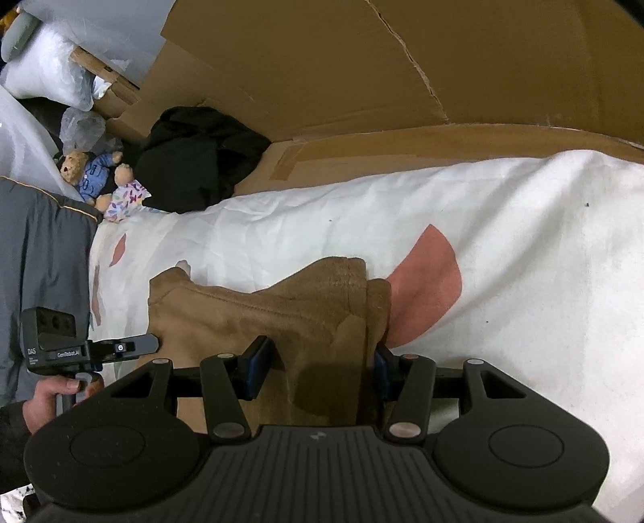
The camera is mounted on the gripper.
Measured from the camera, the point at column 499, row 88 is 13.5 cm away.
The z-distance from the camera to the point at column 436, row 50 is 13.4 cm.
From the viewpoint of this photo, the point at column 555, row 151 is 12.9 cm away.
